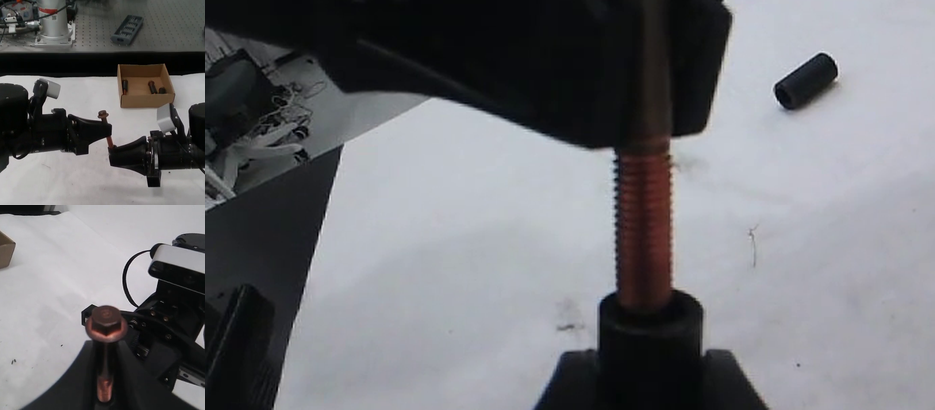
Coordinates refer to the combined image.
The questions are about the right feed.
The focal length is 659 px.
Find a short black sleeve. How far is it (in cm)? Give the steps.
Position in the image: (807, 80)
Edge pixels: (780, 102), (835, 62)
Apparent size = sqrt((835 - 780)^2 + (102 - 62)^2) = 68 px
True size ≈ 3.7 cm
Depth = focal length * true size / apparent size = 659 * 3.7 / 68 = 35.9 cm
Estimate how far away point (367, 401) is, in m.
0.32
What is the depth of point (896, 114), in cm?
34.7
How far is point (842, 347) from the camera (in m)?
0.25
